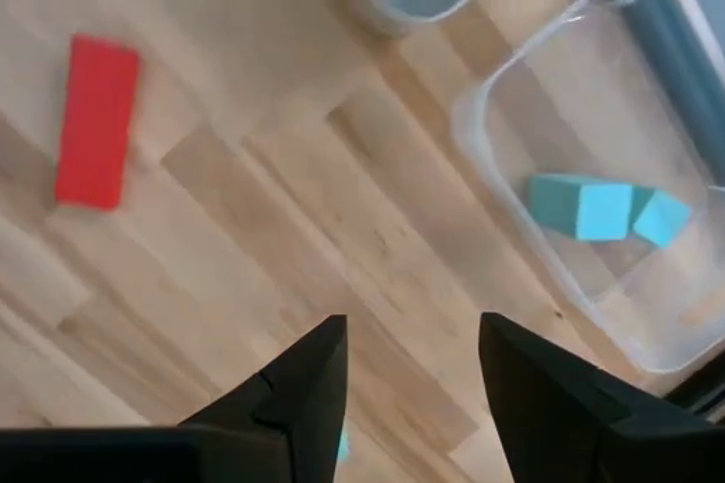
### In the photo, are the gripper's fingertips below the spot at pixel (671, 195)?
Yes.

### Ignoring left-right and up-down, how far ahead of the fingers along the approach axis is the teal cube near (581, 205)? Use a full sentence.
Projected onto the approach axis, the distance from the fingertips to the teal cube near (581, 205) comes to 14 centimetres.

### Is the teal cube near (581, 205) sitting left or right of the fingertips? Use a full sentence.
Compared with the jaws, the teal cube near (581, 205) is off to the right.

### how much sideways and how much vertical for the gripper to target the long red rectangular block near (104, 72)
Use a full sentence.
The gripper is lined up with the long red rectangular block once it moves 16 centimetres to the left and 6 centimetres up.

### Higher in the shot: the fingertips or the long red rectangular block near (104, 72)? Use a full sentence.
In the shot, the long red rectangular block near (104, 72) appears higher than the fingertips.

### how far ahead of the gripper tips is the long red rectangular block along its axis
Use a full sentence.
For the fingertips to be even with the long red rectangular block, the arm must advance 17 centimetres.

